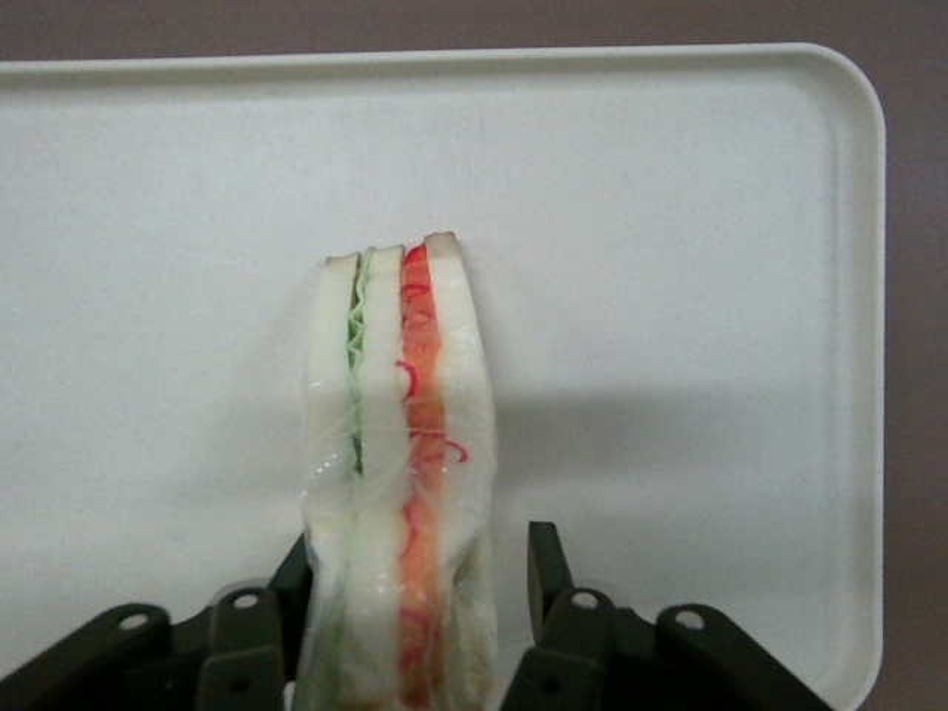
<question>How far away along the pointing direction is the tray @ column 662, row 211 from the gripper fingertips?</question>
<answer>~66 mm</answer>
<question>With depth held fixed, what translation aligns the gripper with the tray?</question>
<answer>81 mm right / 99 mm up</answer>
